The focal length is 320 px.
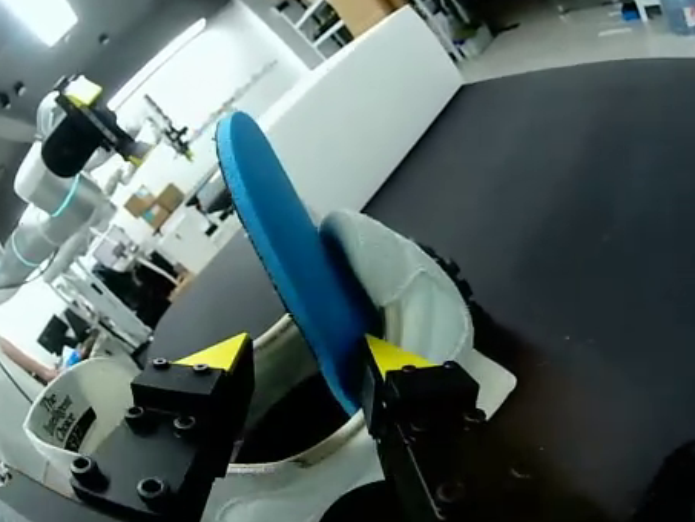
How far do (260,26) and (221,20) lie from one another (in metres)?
0.614

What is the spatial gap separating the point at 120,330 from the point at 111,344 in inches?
16.16

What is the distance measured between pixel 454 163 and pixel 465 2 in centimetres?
351.0

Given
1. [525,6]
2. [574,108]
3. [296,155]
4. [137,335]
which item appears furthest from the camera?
[525,6]

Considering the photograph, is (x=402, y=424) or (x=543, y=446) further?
(x=543, y=446)

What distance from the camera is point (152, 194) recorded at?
3.685 m

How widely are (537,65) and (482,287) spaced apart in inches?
96.15

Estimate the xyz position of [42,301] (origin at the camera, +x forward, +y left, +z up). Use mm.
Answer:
(3326, 4613, -828)

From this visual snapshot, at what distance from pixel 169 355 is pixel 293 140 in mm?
411

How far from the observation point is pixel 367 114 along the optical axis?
0.346 meters

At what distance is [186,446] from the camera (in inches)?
2.44

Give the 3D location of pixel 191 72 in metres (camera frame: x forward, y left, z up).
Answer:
(3.711, 2.215, 2.687)

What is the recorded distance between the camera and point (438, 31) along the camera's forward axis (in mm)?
2600

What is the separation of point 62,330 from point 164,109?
149.12 inches

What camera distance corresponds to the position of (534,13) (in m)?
2.270

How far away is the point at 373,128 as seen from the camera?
0.355 metres

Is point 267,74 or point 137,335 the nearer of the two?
point 137,335

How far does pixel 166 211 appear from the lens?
370.7cm

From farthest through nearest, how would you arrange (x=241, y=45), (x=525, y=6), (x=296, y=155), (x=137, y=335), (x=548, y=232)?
(x=241, y=45)
(x=525, y=6)
(x=137, y=335)
(x=296, y=155)
(x=548, y=232)

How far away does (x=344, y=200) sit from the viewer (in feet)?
1.185

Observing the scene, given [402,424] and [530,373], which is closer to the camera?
[402,424]

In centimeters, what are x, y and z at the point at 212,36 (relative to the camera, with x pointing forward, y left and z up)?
(364.9, 193.0, 330.1)

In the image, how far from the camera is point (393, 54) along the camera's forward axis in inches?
13.42
